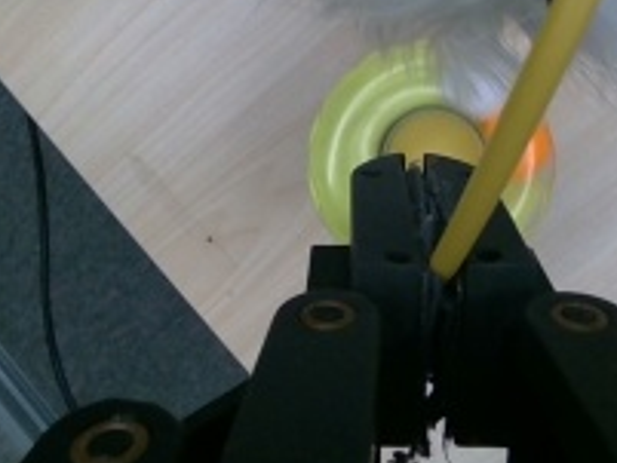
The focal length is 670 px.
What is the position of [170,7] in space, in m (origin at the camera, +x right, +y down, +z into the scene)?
(-0.076, -0.124, 0.365)

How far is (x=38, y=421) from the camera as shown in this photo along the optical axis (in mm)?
1180

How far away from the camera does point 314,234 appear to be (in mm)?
369

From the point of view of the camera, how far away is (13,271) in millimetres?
1148

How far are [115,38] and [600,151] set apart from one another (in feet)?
0.888

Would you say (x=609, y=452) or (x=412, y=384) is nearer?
(x=609, y=452)

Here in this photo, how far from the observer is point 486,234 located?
9.2 centimetres

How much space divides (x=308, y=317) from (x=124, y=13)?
338 mm

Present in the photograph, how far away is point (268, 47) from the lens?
35.7cm

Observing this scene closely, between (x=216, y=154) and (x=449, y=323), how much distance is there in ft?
0.987

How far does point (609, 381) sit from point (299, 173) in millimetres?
309

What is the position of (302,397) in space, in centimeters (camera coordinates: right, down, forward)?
(0.0, 1.5, 6.3)

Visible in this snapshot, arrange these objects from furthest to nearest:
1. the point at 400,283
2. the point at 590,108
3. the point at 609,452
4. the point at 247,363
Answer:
1. the point at 247,363
2. the point at 590,108
3. the point at 400,283
4. the point at 609,452

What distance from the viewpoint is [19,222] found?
112.9 cm

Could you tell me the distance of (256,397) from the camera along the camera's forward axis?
0.208 feet

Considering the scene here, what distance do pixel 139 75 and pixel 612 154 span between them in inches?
10.20

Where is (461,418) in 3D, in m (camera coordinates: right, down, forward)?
(0.020, 0.024, 0.086)

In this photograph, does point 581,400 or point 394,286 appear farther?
point 394,286

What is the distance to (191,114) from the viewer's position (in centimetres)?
37.3

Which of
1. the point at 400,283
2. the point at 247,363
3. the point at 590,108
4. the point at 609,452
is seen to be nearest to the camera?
the point at 609,452

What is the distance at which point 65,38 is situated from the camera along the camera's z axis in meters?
0.381

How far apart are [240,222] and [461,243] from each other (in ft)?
0.975

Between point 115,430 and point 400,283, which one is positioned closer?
point 115,430
